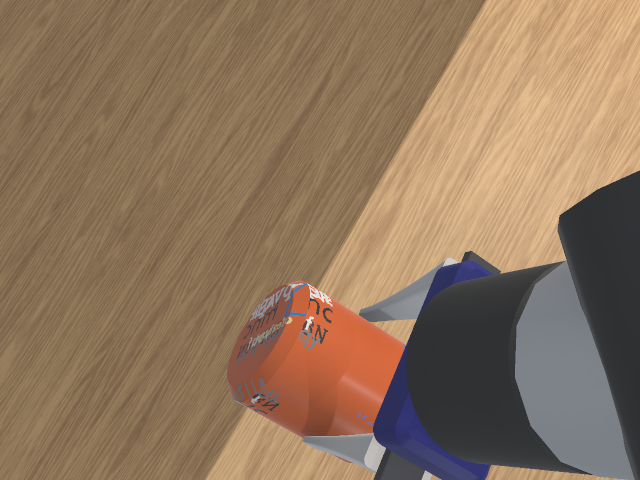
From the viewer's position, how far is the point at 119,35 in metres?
1.859

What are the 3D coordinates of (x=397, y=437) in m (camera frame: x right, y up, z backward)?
(0.030, -0.077, -0.345)

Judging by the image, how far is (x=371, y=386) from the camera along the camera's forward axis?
0.444 m

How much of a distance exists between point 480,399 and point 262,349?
163 millimetres

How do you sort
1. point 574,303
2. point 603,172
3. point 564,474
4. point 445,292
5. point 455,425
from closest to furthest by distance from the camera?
point 574,303
point 455,425
point 445,292
point 564,474
point 603,172

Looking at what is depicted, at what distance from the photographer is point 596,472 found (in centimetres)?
28.8

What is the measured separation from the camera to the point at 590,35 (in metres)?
0.886

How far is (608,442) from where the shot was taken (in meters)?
0.261

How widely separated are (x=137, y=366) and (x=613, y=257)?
153.8 cm

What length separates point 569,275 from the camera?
0.934ft

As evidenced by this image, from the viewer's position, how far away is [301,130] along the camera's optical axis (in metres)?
1.798

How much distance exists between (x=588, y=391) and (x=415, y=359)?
0.297 feet

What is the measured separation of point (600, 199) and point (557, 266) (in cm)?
7.6

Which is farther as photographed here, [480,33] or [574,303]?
[480,33]

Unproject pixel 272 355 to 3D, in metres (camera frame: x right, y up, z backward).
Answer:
(-0.023, -0.057, -0.430)

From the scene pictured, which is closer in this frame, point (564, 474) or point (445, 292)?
point (445, 292)

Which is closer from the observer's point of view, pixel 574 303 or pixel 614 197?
pixel 614 197

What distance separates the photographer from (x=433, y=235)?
2.753 ft

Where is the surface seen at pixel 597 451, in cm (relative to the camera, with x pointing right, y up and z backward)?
(8.5, -6.5, -26.9)

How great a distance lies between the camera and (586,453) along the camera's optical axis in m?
0.274

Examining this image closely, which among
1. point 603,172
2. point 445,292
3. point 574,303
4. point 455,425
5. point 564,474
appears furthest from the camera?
point 603,172

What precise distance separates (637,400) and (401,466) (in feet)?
0.508

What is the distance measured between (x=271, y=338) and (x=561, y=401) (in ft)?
0.648
